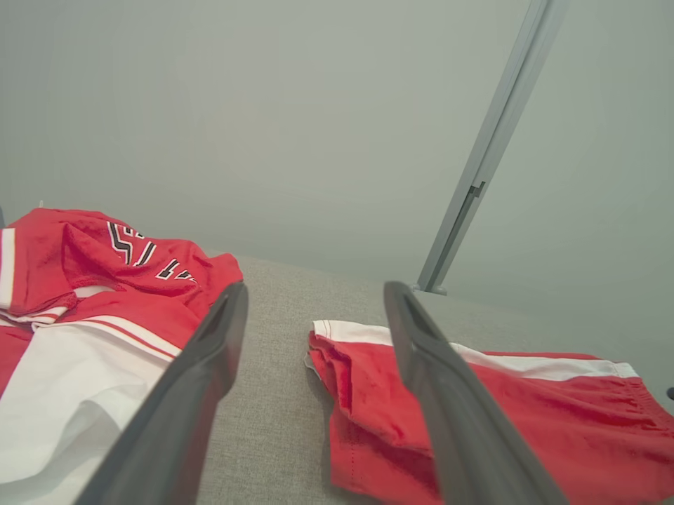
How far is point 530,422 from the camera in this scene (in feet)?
0.856

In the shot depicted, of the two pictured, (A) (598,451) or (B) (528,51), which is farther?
(B) (528,51)

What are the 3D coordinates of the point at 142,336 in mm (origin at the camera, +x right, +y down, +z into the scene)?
(-140, 61, 239)

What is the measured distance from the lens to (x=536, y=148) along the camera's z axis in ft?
2.392

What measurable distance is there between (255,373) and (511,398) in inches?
8.49

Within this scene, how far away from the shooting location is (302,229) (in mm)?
757

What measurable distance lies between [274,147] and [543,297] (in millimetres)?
746

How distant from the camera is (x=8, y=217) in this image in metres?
0.696

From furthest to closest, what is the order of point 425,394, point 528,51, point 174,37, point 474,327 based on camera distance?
point 528,51 > point 174,37 > point 474,327 > point 425,394

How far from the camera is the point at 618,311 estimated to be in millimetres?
908

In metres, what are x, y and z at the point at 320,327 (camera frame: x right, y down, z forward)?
(-0.015, 0.070, 0.311)

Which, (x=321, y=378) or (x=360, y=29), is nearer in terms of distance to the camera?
(x=321, y=378)

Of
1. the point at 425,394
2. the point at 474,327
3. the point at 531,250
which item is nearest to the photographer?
the point at 425,394

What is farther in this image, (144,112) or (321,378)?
(144,112)

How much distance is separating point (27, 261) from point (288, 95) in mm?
519

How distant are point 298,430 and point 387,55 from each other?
25.12 inches

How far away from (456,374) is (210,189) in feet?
2.338

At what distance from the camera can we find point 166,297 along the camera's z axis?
300mm

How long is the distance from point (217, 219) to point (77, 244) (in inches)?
17.72

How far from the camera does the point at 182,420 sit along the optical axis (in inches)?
2.42

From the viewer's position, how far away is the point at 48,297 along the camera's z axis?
9.78 inches

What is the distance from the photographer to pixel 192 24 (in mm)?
588

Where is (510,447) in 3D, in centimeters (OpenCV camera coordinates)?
(3.0, 3.4, 5.8)
